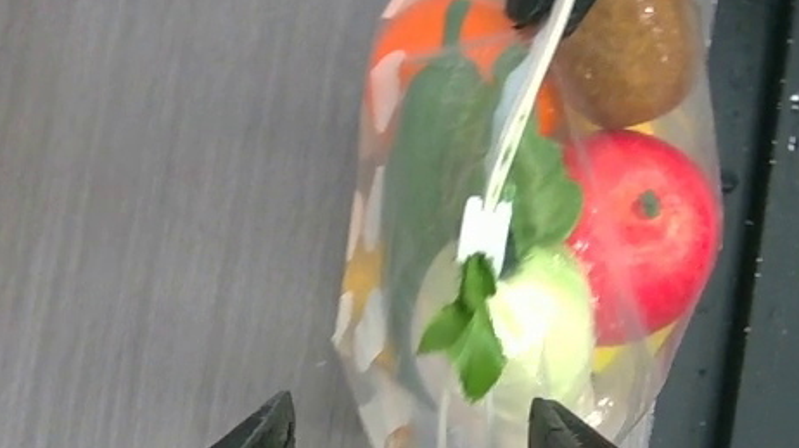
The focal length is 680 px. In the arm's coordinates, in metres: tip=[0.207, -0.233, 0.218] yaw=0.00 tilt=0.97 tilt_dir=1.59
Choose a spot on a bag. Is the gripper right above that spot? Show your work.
Bag: pixel (460, 327)
Spot straight below the gripper: (437, 399)
Error right in the picture ≈ 0.009 m
Error up in the picture ≈ 0.016 m
Picture right, in the arm's axes = (cos(yaw), sin(yaw)) = (cos(0.00), sin(0.00)) = (1.000, 0.000)
Picture up, in the arm's axes = (-sin(yaw), cos(yaw)) = (0.000, 1.000)
Move = error right · picture right + error up · picture up = 0.009 · (1.000, 0.000) + 0.016 · (0.000, 1.000) = (0.009, 0.016) m
Goal = tip + move = (0.207, -0.233) + (0.009, 0.016) = (0.216, -0.217) m
Distance to move = √(0.009² + 0.016²) = 0.018 m
Lined up (within 0.02 m)? 0.018 < 0.02, so yes
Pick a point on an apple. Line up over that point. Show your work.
Apple: pixel (645, 241)
Spot straight below the gripper: (437, 399)
Error right in the picture ≈ 0.070 m
Error up in the picture ≈ 0.051 m
Picture right, in the arm's axes = (cos(yaw), sin(yaw)) = (cos(0.00), sin(0.00)) = (1.000, 0.000)
Picture up, in the arm's axes = (-sin(yaw), cos(yaw)) = (0.000, 1.000)
Move = error right · picture right + error up · picture up = 0.070 · (1.000, 0.000) + 0.051 · (0.000, 1.000) = (0.070, 0.051) m
Goal = tip + move = (0.207, -0.233) + (0.070, 0.051) = (0.277, -0.182) m
Distance to move = √(0.070² + 0.051²) = 0.087 m
Lined up already (within 0.02 m)? 0.087 ≥ 0.02, so no
